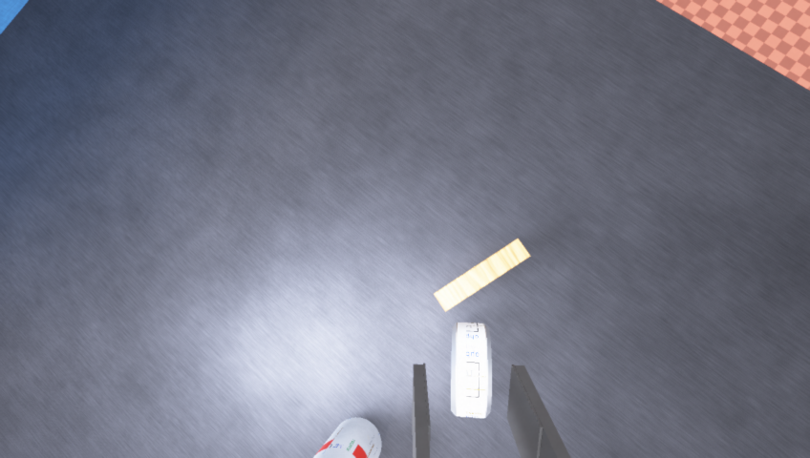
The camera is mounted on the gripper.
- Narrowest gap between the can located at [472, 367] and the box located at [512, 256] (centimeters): 1.6
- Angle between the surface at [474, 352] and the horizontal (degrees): 31
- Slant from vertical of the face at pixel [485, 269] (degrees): 90
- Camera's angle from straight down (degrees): 10
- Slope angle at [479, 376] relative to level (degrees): 4
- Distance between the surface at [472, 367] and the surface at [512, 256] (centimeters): 10.7
